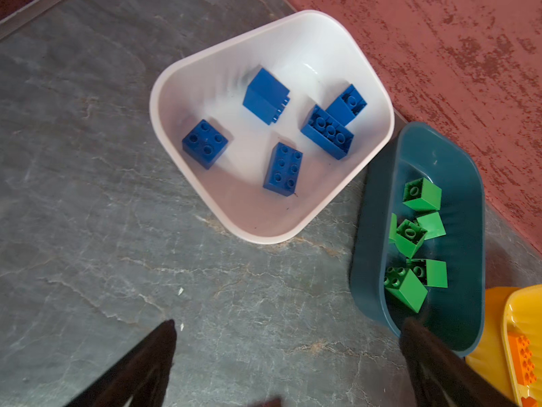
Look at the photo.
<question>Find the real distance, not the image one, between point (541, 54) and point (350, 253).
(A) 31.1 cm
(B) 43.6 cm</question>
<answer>A</answer>
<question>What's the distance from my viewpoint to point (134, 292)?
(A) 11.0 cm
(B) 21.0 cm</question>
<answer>B</answer>
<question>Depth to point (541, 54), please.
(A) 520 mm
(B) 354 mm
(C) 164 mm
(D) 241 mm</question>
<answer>D</answer>
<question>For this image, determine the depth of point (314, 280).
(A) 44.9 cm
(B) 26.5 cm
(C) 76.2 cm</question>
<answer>B</answer>
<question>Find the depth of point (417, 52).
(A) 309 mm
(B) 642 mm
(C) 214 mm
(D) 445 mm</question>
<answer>A</answer>
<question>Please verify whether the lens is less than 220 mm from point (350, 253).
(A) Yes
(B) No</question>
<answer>B</answer>
